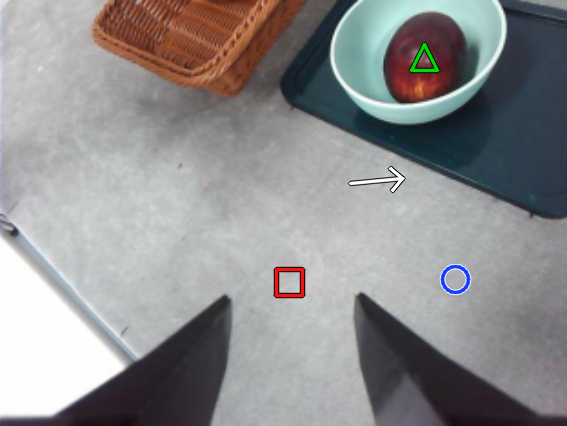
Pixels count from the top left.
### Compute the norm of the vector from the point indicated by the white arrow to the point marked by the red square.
about 120 mm

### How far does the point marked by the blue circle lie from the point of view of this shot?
about 274 mm

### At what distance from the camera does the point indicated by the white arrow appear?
about 312 mm

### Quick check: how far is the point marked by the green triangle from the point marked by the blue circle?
about 155 mm

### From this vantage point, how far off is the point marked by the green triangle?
about 282 mm

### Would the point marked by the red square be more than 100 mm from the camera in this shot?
yes

